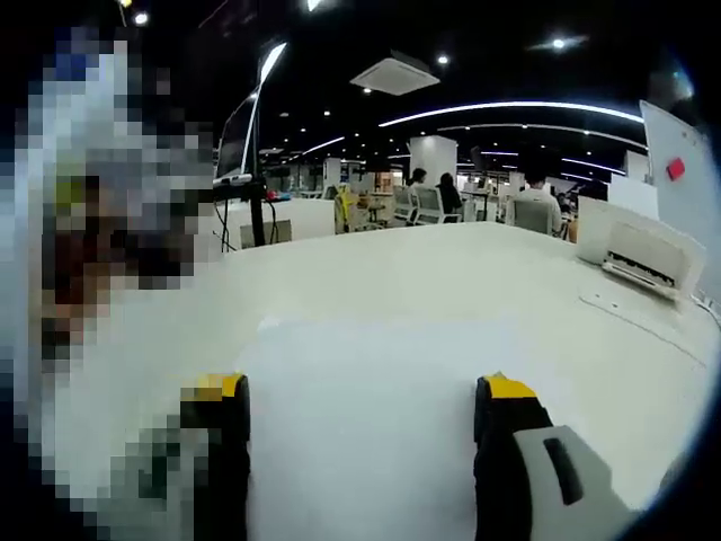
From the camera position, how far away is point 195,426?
0.051m

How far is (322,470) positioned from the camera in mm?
73

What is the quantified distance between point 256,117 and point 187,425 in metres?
0.600

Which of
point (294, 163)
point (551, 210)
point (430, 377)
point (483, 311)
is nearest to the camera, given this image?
point (430, 377)

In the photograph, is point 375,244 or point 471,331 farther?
point 375,244

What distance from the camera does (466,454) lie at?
75mm

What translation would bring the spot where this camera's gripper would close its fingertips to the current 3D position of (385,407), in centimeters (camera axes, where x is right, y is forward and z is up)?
(0.1, -1.9, -1.4)

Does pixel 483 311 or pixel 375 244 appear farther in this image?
pixel 375 244

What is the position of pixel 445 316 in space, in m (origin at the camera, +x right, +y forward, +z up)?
(0.073, 0.195, -0.037)

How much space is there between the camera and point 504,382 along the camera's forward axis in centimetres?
8.8

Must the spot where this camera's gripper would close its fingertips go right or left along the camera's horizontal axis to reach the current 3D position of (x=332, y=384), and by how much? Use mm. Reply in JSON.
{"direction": "left", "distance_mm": 28}

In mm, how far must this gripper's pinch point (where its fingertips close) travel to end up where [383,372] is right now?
8

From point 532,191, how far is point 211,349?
2394mm

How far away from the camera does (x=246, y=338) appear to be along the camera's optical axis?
0.160 metres

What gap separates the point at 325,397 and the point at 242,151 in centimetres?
54.9

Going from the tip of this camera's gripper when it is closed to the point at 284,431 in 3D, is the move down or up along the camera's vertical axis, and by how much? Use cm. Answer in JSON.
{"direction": "down", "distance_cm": 2.0}

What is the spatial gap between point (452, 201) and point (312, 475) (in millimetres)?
3065

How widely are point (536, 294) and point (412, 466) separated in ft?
0.816

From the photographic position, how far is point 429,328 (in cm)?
17.8

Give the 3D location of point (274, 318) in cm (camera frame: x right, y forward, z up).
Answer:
(-7.5, 19.1, -3.8)

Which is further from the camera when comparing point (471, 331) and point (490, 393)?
point (471, 331)

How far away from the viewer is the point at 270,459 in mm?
75

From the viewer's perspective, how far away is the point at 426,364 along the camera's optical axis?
139 millimetres

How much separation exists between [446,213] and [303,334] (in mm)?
2904

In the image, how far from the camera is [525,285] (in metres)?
0.251

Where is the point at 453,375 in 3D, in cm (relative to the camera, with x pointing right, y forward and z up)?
(5.6, 12.7, -6.2)

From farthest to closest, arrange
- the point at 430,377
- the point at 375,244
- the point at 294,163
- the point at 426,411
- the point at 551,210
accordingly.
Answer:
the point at 294,163, the point at 551,210, the point at 375,244, the point at 430,377, the point at 426,411
